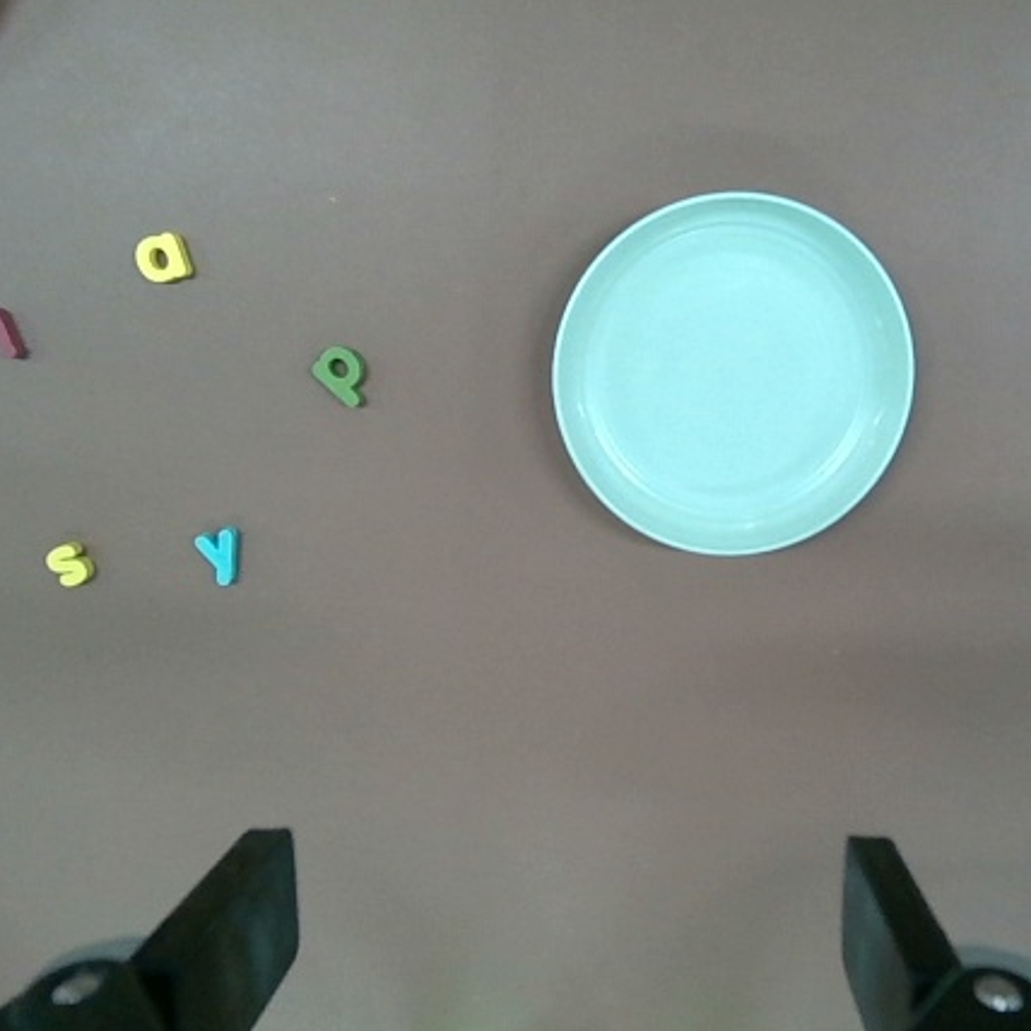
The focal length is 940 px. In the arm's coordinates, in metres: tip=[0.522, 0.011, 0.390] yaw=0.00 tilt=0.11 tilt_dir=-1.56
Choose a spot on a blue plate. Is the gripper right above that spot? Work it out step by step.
Blue plate: at (733, 355)
Spot straight below the gripper: (612, 474)
Offset right in the image ≈ 0.069 m
Offset up in the image ≈ 0.066 m
Image right, in the arm's axes = (cos(yaw), sin(yaw)) = (cos(0.00), sin(0.00)) = (1.000, 0.000)
Image up, in the arm's axes = (-sin(yaw), cos(yaw)) = (0.000, 1.000)
Move = offset right * image right + offset up * image up = 0.069 * (1.000, 0.000) + 0.066 * (0.000, 1.000) = (0.069, 0.066) m
New position = tip + move = (0.522, 0.011) + (0.069, 0.066) = (0.591, 0.077) m
Length of the move = sqrt(0.069^2 + 0.066^2) = 0.095 m
Lined up (within 0.02 m)? 0.095 >= 0.02, so no
